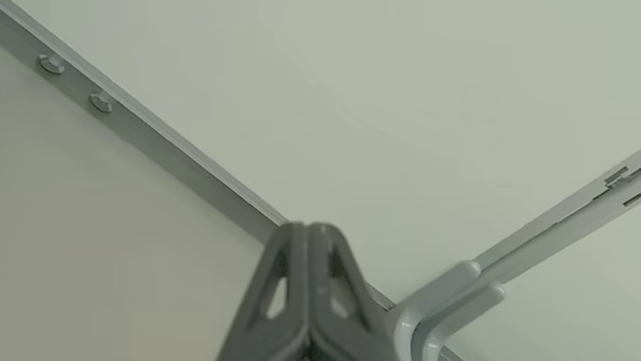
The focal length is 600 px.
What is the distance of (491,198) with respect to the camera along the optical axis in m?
0.907

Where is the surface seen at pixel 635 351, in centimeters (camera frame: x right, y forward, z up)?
(55.0, 105.8, -30.0)

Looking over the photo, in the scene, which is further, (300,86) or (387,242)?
(387,242)

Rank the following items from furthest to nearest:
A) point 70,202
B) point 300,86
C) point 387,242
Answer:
1. point 387,242
2. point 300,86
3. point 70,202

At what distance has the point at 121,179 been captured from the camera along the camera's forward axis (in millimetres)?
837

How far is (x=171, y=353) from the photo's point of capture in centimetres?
70.7

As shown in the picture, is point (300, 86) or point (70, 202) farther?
point (300, 86)

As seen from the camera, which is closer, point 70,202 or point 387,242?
point 70,202

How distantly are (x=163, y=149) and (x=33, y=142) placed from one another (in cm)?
21.9

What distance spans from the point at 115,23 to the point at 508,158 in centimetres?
56.7

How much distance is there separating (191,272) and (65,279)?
7.65 inches

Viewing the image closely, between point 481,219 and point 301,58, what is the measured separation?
37.2cm

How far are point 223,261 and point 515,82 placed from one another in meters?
0.475

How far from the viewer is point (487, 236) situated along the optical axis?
94.6 centimetres

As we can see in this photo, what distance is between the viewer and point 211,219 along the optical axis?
922mm

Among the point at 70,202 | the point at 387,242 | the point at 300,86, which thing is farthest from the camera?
the point at 387,242

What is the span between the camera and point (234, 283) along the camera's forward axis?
2.848 feet

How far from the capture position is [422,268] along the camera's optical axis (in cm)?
98.3

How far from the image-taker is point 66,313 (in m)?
0.636

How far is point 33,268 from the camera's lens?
0.641 meters

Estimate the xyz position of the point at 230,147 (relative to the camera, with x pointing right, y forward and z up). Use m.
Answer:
(-0.131, 0.873, 0.048)

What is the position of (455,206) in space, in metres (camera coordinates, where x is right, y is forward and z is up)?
(0.203, 0.916, -0.039)

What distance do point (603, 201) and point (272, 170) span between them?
0.491 m
